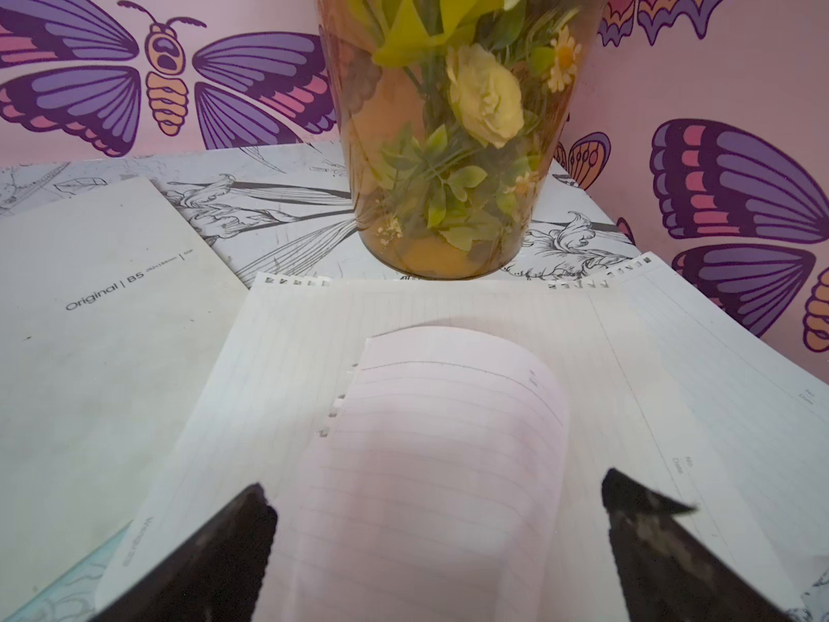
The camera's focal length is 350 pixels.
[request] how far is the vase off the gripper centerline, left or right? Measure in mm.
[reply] 6 millimeters to the right
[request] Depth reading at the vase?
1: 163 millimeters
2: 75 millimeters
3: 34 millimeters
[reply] 1
